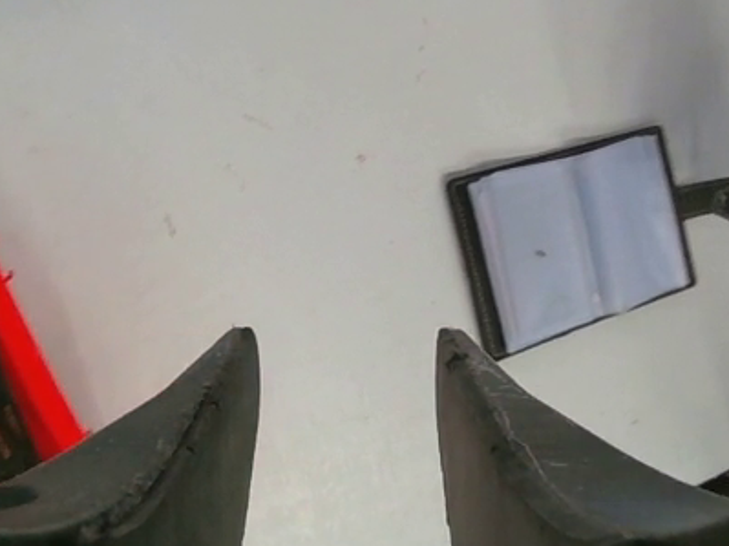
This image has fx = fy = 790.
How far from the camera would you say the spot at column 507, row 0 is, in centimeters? 44.7 centimeters
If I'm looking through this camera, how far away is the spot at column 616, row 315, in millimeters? 476 millimeters
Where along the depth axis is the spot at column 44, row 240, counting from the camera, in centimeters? 34.9 centimeters
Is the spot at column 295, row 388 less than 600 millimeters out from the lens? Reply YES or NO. YES
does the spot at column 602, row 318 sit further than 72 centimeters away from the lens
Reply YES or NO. NO
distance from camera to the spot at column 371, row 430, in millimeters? 414 millimeters
